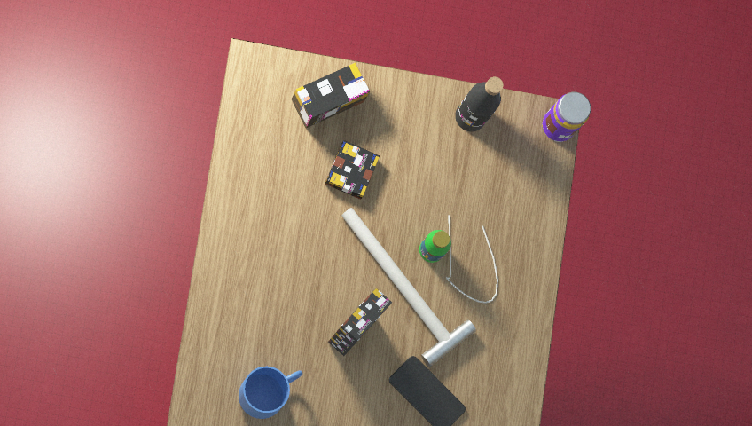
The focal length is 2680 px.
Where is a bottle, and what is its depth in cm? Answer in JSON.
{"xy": [479, 105], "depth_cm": 489.2}
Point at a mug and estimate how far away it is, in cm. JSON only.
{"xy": [265, 391], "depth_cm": 487.3}
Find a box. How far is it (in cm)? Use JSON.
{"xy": [330, 95], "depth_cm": 493.4}
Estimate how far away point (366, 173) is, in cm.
496.3
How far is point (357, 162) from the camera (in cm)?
496.5
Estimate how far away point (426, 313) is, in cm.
492.8
